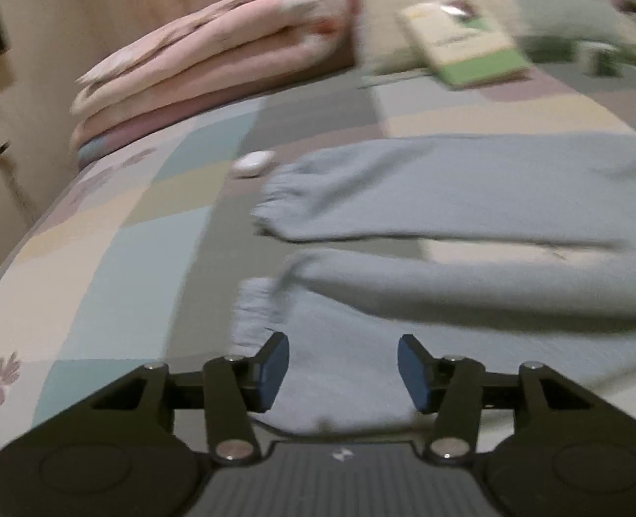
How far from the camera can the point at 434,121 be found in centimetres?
47.8

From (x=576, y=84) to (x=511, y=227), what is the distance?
0.450 m

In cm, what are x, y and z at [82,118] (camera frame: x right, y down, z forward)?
(-75.2, -43.6, 92.1)

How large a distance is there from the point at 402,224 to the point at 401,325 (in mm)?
110

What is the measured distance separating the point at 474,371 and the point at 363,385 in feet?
0.470

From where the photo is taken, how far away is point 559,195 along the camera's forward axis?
0.963 feet

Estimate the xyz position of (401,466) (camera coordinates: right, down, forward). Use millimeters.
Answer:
(13, 34, 52)

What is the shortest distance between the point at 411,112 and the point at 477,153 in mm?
184

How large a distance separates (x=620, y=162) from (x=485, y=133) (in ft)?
0.595

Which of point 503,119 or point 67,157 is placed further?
point 67,157

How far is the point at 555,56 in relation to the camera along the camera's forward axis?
22.06 inches

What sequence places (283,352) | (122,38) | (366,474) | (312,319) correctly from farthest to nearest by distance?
1. (122,38)
2. (312,319)
3. (283,352)
4. (366,474)

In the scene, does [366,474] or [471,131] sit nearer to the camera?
[366,474]

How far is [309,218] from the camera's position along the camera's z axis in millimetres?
367

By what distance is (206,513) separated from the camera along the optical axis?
0.042 metres

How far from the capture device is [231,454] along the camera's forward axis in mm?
57

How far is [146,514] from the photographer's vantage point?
1.58 inches

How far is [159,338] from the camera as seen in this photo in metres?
0.317

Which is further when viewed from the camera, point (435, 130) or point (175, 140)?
point (175, 140)

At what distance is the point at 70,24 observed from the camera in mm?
1466

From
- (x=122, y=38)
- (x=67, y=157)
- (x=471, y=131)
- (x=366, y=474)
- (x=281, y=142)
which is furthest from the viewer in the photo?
(x=122, y=38)

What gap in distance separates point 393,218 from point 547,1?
68.6 centimetres

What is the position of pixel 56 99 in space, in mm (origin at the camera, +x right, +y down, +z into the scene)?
(-1390, -820, 1422)
